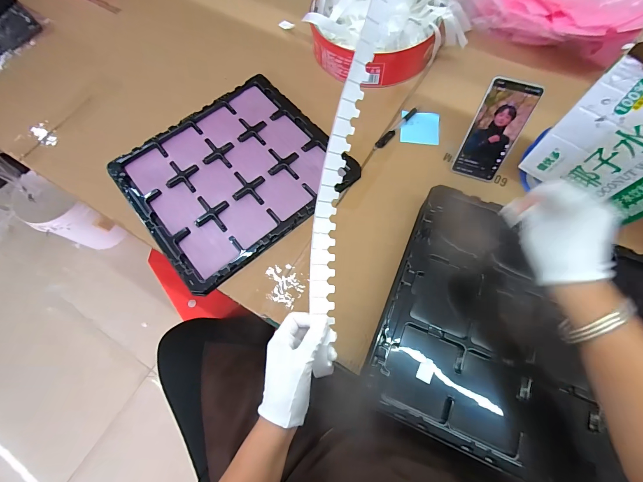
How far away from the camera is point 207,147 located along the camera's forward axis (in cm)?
61.5

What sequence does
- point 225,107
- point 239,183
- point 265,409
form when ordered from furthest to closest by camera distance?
point 225,107 → point 239,183 → point 265,409

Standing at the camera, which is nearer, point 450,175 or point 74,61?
point 450,175

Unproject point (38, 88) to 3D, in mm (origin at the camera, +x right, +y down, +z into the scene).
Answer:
(-648, -349, 699)

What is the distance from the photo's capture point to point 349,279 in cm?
48.4

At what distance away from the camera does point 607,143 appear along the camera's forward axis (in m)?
0.41

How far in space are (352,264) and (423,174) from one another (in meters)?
0.25

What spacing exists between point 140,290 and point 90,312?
0.700 ft

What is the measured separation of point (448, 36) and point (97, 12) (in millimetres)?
861

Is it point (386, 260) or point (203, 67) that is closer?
point (386, 260)

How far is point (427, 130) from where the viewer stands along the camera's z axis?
0.62 m

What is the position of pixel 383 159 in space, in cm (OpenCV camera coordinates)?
(12.4, -16.2, 60.6)

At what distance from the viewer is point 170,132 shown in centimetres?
62.3

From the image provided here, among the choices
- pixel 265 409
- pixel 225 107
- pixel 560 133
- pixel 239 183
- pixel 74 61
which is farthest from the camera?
pixel 74 61

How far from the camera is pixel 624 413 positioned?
0.28 m

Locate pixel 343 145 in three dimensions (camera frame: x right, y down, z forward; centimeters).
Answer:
(2.7, -11.7, 37.4)

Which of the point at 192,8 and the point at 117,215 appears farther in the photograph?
the point at 192,8

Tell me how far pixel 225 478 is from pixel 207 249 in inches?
12.99

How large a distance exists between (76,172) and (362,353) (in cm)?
62.7

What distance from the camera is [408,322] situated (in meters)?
0.41

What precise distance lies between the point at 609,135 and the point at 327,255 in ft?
1.34

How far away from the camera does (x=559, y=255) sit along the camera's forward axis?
0.32m

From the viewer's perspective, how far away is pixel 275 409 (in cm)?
33.1
